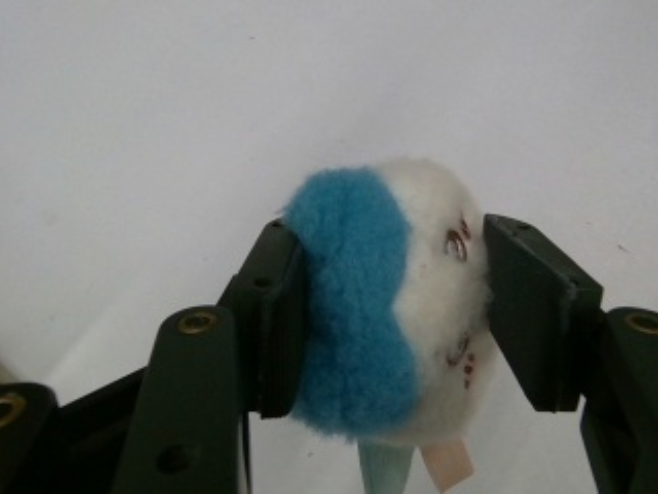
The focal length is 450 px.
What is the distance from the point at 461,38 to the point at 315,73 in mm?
82

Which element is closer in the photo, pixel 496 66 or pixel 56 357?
pixel 56 357

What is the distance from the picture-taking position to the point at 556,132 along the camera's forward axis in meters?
0.21

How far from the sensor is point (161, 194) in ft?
0.70

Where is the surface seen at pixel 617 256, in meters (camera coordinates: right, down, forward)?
(0.133, 0.004, 0.193)

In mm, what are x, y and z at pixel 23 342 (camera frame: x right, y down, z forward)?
(-127, 40, 196)

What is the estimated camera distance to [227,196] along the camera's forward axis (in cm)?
21.3

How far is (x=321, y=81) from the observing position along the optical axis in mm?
231

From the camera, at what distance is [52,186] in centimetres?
21.9

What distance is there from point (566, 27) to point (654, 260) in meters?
0.14

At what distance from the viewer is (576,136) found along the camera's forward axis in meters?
0.21

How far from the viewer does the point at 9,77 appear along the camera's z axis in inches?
9.48

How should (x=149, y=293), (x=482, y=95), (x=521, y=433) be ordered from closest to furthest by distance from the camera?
1. (x=521, y=433)
2. (x=149, y=293)
3. (x=482, y=95)

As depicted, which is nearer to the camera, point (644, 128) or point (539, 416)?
point (539, 416)

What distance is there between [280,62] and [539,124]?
13.8 centimetres

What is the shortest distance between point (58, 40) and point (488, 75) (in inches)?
9.01

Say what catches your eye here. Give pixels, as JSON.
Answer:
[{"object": "blue-and-white fluffy plush toy", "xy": [391, 309]}]

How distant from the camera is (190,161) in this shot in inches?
8.65
